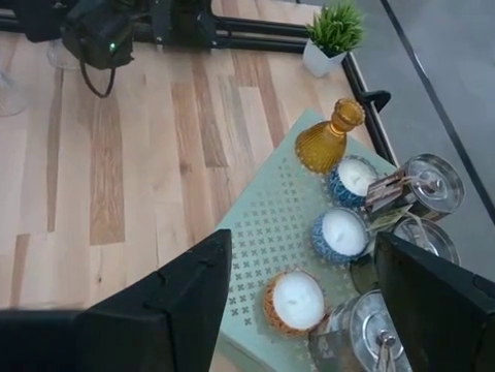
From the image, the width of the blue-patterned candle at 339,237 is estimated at 61 millimeters.
